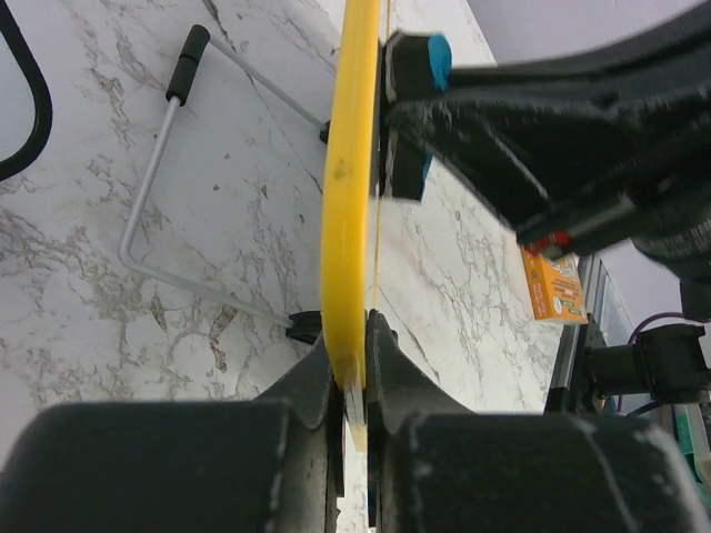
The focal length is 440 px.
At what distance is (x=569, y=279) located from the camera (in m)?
0.57

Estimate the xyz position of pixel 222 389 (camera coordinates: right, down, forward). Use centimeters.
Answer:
(-6.8, 5.9, 21.1)

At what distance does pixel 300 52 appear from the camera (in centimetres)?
32.5

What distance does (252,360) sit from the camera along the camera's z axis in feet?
0.75

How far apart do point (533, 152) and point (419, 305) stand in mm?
200

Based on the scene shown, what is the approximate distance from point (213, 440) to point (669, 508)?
3.5cm

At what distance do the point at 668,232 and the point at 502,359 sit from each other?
0.29m

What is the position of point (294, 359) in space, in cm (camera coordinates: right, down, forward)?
(-3.8, 5.2, 24.7)

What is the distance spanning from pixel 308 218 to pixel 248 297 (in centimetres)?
7.4

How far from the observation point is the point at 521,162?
170 mm

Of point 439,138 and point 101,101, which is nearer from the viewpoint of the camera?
point 439,138

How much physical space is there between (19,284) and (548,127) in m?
0.21

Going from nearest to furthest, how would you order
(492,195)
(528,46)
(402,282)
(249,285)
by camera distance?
(492,195)
(249,285)
(402,282)
(528,46)

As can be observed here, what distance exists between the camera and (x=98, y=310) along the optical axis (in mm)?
181

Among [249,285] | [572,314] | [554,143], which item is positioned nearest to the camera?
[554,143]

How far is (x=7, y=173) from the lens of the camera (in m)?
0.15

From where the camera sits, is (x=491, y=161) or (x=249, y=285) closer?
(x=491, y=161)

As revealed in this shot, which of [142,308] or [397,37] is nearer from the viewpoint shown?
[397,37]

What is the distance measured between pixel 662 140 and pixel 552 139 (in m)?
0.03

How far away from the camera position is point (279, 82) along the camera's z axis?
0.982ft

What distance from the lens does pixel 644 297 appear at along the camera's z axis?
0.82 m

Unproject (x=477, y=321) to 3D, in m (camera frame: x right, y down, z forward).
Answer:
(0.109, 0.050, 0.412)

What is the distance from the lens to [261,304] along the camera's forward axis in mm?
241
